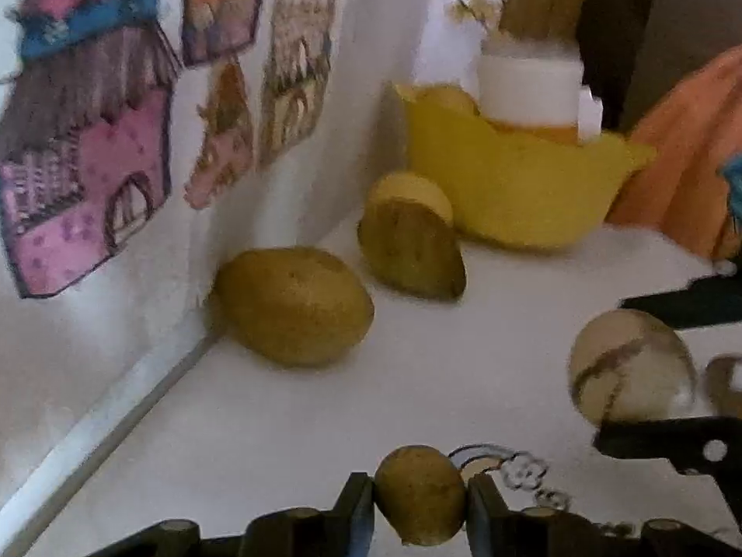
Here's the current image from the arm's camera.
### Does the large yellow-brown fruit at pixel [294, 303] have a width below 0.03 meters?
No

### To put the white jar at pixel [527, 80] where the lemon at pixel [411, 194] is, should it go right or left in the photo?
Left

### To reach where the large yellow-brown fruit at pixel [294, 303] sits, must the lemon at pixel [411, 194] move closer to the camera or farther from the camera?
Closer

